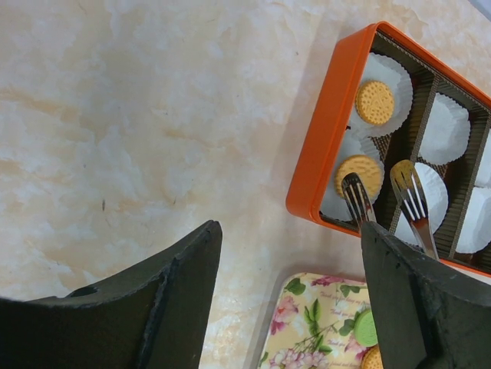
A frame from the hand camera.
Given the location of the orange cookie located at <376, 103>, what camera-frame translation (left/right, up/down, forward/back) would bring the floral tray located at <324, 301> to it? Use centimetres.
Answer:
right 6, up 22, back 1
How far should the orange box located at <378, 38> move left/right, up/down and forward/back, in the camera's frame, to reach where the floral tray located at <324, 301> is? Use centimetres.
Answer:
left 5, down 28, forward 4
